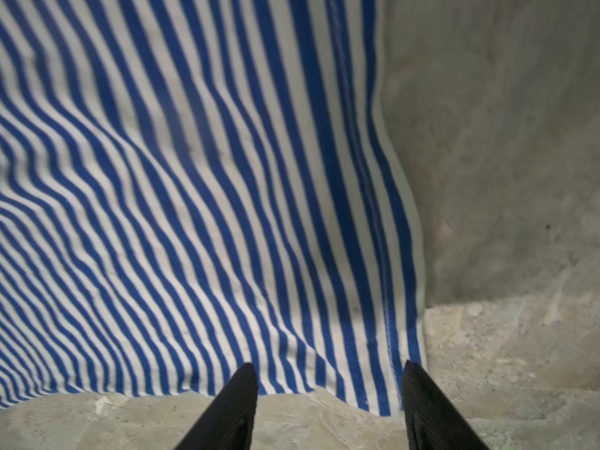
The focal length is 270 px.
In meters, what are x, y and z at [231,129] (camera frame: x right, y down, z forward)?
(-0.023, -0.031, 0.095)

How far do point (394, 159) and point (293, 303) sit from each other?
0.07m

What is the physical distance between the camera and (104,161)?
110 mm

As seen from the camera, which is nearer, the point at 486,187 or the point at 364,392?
the point at 486,187

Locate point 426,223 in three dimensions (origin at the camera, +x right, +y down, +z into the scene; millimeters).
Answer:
(46, 0, 94)

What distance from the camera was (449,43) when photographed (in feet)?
0.23

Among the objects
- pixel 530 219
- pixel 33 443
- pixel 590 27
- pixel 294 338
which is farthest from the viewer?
pixel 33 443

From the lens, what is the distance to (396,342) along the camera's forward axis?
117 mm

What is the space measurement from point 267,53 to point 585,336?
15.6cm

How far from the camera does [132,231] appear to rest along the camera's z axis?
0.398 ft

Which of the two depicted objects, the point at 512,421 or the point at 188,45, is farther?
the point at 512,421

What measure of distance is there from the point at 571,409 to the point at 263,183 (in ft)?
0.56

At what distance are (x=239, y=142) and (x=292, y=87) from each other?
2.6cm

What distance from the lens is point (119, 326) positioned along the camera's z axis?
149 millimetres

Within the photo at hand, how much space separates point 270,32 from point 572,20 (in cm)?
8.2

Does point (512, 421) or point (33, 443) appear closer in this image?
point (512, 421)

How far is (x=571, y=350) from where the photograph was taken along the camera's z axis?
0.334 feet

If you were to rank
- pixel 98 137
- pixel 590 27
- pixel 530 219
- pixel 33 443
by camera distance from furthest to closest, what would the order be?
pixel 33 443, pixel 98 137, pixel 530 219, pixel 590 27

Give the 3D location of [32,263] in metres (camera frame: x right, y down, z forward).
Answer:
(-0.125, 0.017, 0.141)

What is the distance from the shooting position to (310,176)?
0.10 metres

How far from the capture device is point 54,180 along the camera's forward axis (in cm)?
11.8

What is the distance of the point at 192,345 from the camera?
14.5 cm

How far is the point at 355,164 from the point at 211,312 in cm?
9.4
